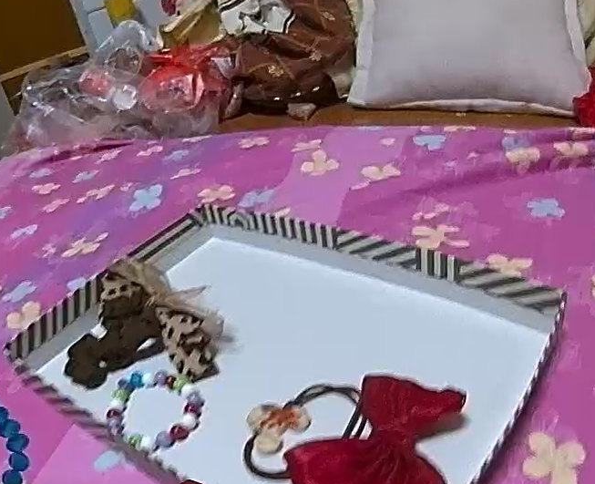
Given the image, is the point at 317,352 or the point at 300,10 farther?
the point at 300,10

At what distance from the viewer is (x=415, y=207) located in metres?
0.52

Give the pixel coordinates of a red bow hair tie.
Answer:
[370,458]

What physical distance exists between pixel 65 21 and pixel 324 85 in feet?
2.49

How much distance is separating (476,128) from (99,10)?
997 mm

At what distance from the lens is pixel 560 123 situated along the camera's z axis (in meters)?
0.78

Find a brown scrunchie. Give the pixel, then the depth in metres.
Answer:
[147, 322], 0.387 metres

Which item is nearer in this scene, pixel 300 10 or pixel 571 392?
pixel 571 392

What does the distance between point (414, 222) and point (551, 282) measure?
142mm

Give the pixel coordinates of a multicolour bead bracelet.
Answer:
(156,408)

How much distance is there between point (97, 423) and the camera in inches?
11.56

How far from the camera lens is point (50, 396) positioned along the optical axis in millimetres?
340

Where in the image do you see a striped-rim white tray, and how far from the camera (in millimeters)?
(516, 367), 326 millimeters

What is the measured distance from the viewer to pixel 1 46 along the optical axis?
1362 mm

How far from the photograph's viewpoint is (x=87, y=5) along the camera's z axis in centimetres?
126.1

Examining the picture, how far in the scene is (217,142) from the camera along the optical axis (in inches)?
31.49

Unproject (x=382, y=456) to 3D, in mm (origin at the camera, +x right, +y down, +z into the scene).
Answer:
(44, 101, 259)

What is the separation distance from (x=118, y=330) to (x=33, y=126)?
2.243 feet

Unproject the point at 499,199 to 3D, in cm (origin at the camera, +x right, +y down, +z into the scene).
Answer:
(19.3, -4.8, 51.5)

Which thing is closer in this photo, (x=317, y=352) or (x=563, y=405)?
(x=563, y=405)

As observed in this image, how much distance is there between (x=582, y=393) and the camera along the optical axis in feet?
0.99
